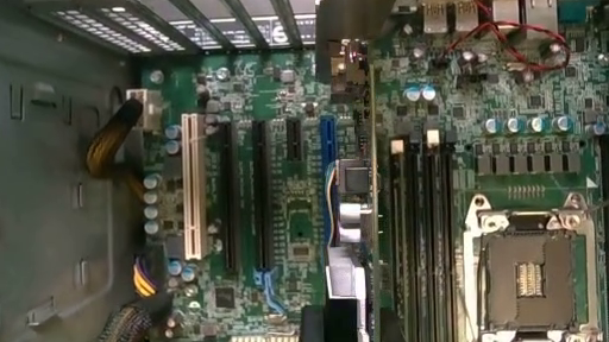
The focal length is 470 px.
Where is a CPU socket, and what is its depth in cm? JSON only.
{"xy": [532, 268], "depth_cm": 27.4}
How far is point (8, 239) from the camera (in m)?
0.18
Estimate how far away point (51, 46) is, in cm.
21.5
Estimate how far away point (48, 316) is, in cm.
20.5
